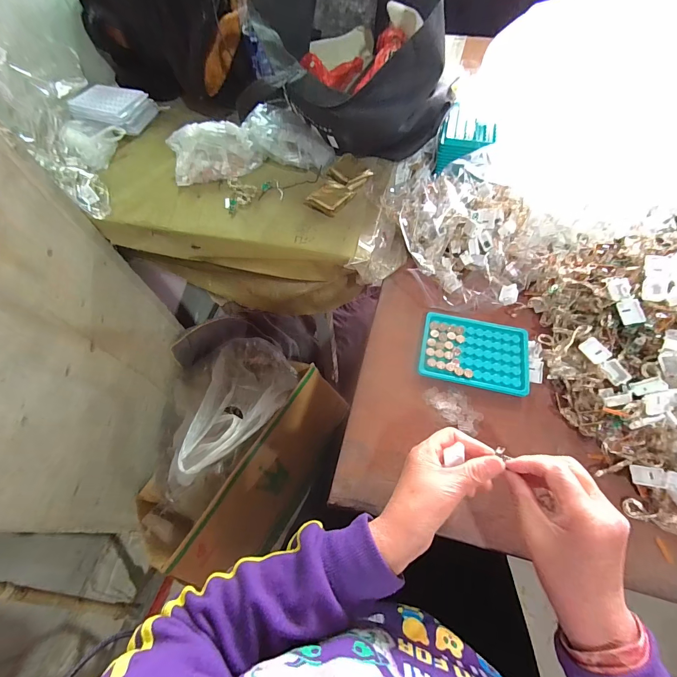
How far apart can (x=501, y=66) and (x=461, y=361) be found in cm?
49.6

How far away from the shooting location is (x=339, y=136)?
556 mm

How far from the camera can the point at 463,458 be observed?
1.029 ft

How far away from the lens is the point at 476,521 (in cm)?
34.7

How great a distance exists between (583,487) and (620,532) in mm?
33

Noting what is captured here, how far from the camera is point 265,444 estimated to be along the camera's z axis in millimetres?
625

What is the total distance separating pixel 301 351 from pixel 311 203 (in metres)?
0.48

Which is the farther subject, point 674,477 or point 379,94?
point 379,94

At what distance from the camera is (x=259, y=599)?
271mm

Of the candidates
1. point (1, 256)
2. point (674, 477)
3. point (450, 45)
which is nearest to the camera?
point (674, 477)

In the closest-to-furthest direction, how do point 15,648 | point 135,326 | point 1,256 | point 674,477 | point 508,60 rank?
point 674,477, point 1,256, point 508,60, point 135,326, point 15,648

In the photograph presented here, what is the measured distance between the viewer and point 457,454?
30.8cm

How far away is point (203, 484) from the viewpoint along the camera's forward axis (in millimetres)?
651

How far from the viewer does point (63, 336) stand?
1.769 feet

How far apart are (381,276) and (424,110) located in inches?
10.62

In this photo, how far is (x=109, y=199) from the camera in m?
0.59

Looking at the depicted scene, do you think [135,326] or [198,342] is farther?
[198,342]

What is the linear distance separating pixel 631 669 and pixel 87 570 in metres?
1.20

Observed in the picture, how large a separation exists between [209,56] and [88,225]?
1.259ft

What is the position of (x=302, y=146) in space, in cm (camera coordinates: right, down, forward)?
(-6.0, -32.0, 56.3)

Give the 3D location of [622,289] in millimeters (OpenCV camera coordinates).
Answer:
(328, -56, 391)

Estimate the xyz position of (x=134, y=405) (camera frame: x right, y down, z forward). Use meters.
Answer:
(-0.436, 0.144, 0.723)

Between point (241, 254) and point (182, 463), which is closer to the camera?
point (182, 463)
